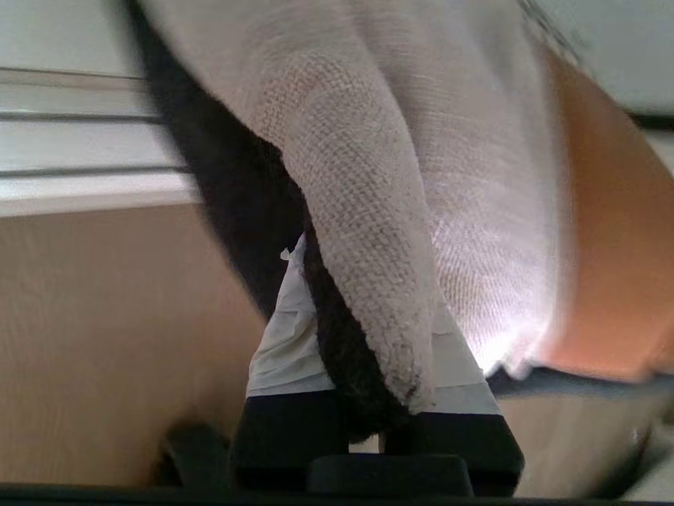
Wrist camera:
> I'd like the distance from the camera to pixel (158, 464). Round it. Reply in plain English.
It's roughly 54 cm from the lens.
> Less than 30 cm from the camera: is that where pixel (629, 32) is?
no
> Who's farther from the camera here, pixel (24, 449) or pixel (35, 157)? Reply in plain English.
Pixel (24, 449), by depth.
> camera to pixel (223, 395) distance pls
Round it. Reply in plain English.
57 cm or so.
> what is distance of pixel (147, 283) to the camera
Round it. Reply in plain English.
46 cm or so.
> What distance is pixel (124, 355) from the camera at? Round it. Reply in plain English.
48 cm or so.
